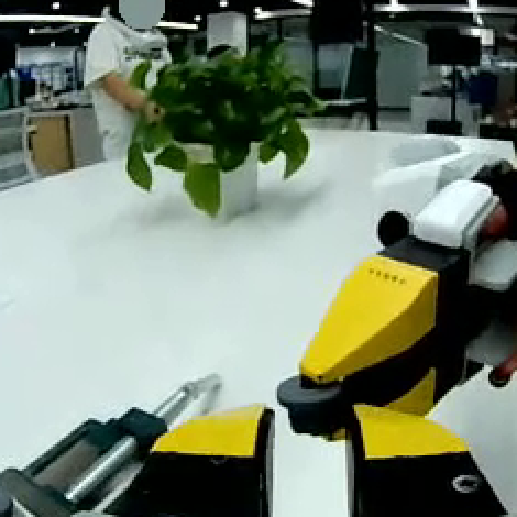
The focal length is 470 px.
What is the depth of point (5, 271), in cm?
56.1
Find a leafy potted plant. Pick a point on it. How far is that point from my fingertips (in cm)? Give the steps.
Where the fingertips would meet: at (314, 429), depth ≈ 11.6 cm
Leafy potted plant: at (232, 104), depth ≈ 72.9 cm
Ahead = object depth − fingertip depth = 72.9 − 11.6 = 61.3 cm
Right of the fingertips ≈ -11.5 cm
Down from the fingertips ≈ -23.1 cm
Straight-line distance = √(ahead² + right² + down²) = √(61.3² + (-11.5)² + (-23.1)²) = 66.5 cm
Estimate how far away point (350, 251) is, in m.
0.637
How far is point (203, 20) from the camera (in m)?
5.629
